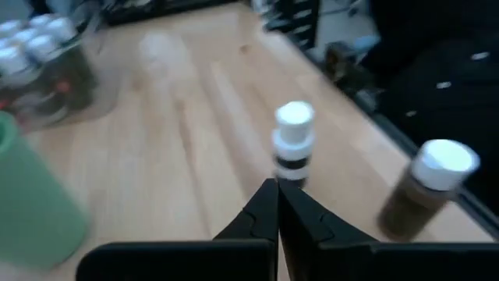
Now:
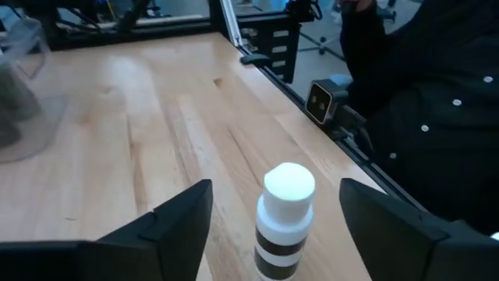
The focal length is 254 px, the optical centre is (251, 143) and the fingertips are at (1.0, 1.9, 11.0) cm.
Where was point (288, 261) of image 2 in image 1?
[298, 175]
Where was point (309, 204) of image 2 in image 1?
[309, 128]
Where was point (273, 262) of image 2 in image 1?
[287, 177]
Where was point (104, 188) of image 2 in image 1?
[159, 136]
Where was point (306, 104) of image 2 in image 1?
[325, 65]
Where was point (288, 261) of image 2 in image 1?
[297, 175]
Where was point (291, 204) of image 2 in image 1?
[295, 127]
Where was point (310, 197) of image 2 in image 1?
[309, 123]
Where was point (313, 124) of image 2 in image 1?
[332, 83]
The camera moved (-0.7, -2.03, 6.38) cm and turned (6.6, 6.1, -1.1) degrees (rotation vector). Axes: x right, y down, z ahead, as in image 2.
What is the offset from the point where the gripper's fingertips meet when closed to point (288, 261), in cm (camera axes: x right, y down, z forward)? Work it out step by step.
In image 1: (298, 175)
Lens distortion: small
With the camera's turn undone = (298, 175) rotated by (-6.6, -6.1, 1.1) degrees = (270, 205)
Parallax in y = 205 - 261 = -56 px
Pixels from centre = 205 - 143 = 62 px
Depth = (focal length * move down - pixels from centre * move ahead) / parallax = (254 * (-2.03) - 62 * 6.38) / (-56) = (-515.62 - 395.56) / (-56) = -911.18 / (-56) = 16.3 cm
Right of the camera = (x - centre x) * depth / focal length = (288 - 251) * 16.3 / 254 = 2.4 cm
Down from the camera = (y - centre y) * depth / focal length = (261 - 143) * 16.3 / 254 = 7.6 cm
From the fingertips = (right, down, depth) - fingertips = (2.4, 7.6, 16.3) - (1.0, 1.9, 11.0) = (1.4, 5.7, 5.3) cm
If I closed now, would that point be between the fingertips? no
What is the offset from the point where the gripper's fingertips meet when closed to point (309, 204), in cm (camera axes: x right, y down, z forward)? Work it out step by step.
In image 1: (309, 128)
Lens distortion: small
With the camera's turn undone = (309, 128) rotated by (-6.6, -6.1, 1.1) degrees = (281, 158)
Parallax in y = 158 - 204 = -46 px
Pixels from centre = 158 - 143 = 15 px
Depth = (focal length * move down - pixels from centre * move ahead) / parallax = (254 * (-2.03) - 15 * 6.38) / (-46) = (-515.62 - 95.7) / (-46) = -611.32 / (-46) = 13.3 cm
Right of the camera = (x - centre x) * depth / focal length = (309 - 251) * 13.3 / 254 = 3.0 cm
Down from the camera = (y - centre y) * depth / focal length = (204 - 143) * 13.3 / 254 = 3.2 cm
From the fingertips = (right, down, depth) - fingertips = (3.0, 3.2, 13.3) - (1.0, 1.9, 11.0) = (2.0, 1.3, 2.3) cm
If I closed now, would that point be between the fingertips? no
